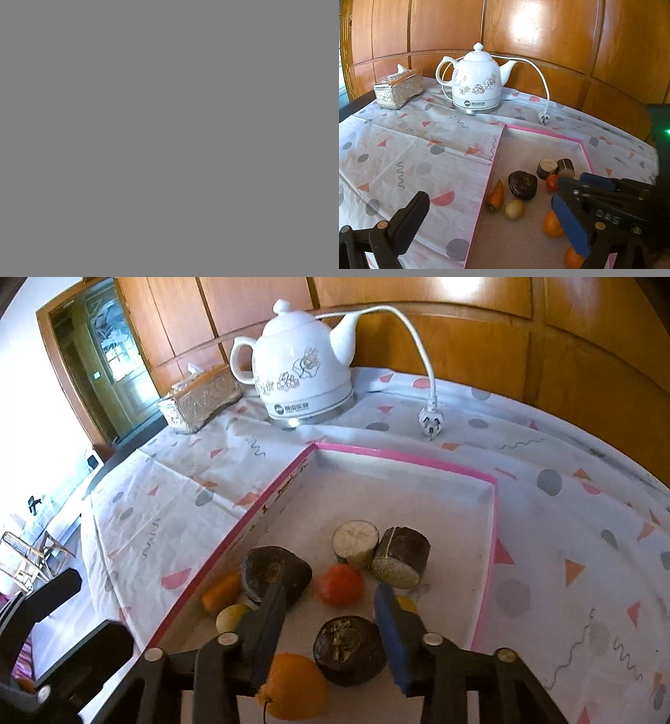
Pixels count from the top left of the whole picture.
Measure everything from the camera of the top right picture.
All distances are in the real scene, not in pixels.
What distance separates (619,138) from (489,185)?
0.51 meters

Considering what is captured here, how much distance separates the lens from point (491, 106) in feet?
1.42

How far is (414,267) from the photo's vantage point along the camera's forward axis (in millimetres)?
101

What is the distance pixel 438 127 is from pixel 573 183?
31.1 cm

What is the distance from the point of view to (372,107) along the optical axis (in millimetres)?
408

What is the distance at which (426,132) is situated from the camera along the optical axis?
1.050ft

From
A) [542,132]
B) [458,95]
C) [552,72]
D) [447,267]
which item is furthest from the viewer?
[552,72]

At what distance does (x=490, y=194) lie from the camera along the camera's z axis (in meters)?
0.20

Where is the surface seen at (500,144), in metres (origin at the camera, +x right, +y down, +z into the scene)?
(-0.008, 0.018, 0.286)

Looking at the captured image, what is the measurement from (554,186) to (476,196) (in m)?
0.12

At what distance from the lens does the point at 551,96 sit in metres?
0.51

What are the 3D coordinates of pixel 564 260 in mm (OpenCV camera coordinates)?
(83, 157, 134)

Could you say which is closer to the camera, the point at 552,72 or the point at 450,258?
the point at 450,258

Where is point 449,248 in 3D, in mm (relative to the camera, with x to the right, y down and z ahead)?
(-64, 135, 135)

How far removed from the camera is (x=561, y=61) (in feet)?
1.44

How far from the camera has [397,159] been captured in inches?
9.42

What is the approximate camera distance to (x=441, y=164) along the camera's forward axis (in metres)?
0.25

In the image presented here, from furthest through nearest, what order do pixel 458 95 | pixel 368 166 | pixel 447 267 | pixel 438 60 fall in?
pixel 438 60 → pixel 458 95 → pixel 368 166 → pixel 447 267

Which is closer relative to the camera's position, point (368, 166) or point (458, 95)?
point (368, 166)

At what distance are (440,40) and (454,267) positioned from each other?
0.68 meters

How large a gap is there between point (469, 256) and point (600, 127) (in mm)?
560

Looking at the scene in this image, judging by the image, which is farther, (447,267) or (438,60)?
(438,60)

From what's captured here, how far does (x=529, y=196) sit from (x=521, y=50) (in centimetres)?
44.9
